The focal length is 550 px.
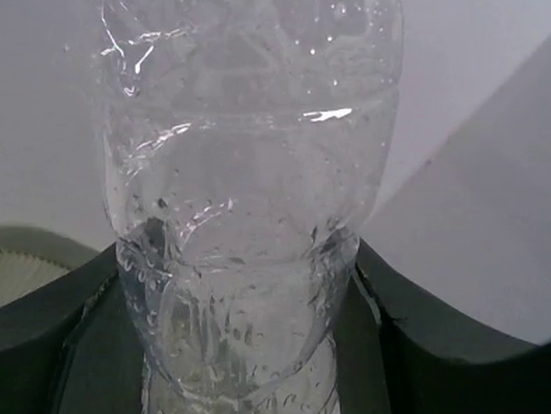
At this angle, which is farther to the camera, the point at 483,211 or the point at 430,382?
the point at 483,211

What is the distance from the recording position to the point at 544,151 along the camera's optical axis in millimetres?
571

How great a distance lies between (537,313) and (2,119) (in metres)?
0.532

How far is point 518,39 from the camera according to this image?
0.632 meters

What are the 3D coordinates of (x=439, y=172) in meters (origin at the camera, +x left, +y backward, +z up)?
(-0.198, -0.662, 0.042)

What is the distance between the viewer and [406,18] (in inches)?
22.95

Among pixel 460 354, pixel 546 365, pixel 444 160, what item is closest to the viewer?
pixel 546 365

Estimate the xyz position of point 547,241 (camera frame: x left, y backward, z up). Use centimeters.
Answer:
(-25.5, -51.6, -3.2)

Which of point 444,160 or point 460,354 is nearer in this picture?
point 460,354

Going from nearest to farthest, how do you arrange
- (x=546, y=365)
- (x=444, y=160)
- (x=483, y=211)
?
(x=546, y=365) < (x=483, y=211) < (x=444, y=160)

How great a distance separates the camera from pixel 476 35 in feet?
2.019

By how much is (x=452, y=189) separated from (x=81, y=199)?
417 mm

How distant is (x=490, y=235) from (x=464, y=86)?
0.191m

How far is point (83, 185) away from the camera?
58.5 centimetres

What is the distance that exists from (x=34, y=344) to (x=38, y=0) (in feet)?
1.616

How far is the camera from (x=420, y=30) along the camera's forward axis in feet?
1.945

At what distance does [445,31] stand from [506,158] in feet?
0.514

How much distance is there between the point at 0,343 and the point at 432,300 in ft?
0.218

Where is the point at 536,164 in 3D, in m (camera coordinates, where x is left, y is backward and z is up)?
(-0.272, -0.569, 0.045)

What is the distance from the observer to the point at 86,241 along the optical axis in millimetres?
621

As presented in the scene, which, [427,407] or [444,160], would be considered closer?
[427,407]

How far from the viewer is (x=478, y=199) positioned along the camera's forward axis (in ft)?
1.966

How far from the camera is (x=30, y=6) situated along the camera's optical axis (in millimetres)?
478
